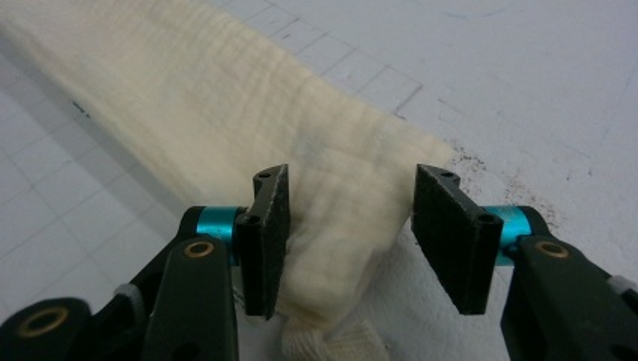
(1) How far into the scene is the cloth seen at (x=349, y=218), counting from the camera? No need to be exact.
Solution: 9 cm
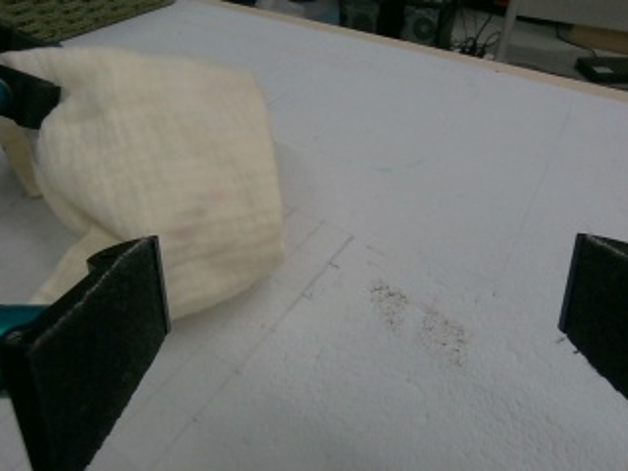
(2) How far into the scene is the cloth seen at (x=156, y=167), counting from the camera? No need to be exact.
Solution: 18 cm
